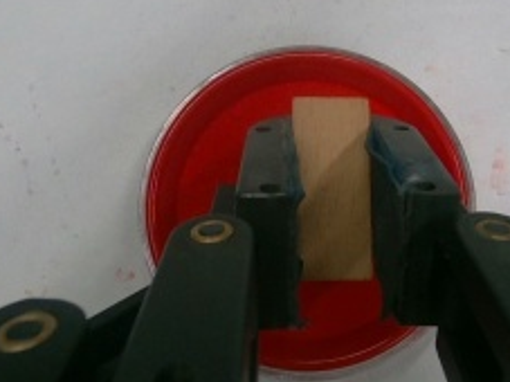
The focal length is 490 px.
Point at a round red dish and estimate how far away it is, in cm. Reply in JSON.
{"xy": [246, 95], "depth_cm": 12.1}
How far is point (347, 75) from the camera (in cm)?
12.0
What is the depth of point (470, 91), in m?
0.133
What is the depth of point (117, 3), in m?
0.137
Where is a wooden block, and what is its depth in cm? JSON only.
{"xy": [331, 117], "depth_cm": 10.4}
